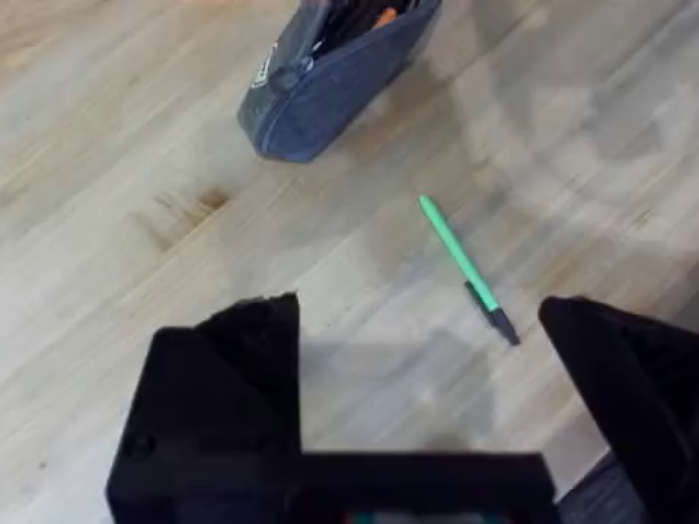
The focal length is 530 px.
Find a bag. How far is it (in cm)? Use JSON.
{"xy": [341, 51], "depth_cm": 38.7}
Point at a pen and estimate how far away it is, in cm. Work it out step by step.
Pixel: (476, 286)
Edge pixels: (419, 197), (514, 344)
Span in pixels = sqrt((514 - 419)^2 + (344 - 197)^2) = 175 px
Physical span ≈ 14.4 cm
Distance = focal length * physical span / span in pixels = 530 * 14.4 / 175 = 43.6 cm
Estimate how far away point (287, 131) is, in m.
0.423
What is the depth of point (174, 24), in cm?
49.4
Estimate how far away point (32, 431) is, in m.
0.421
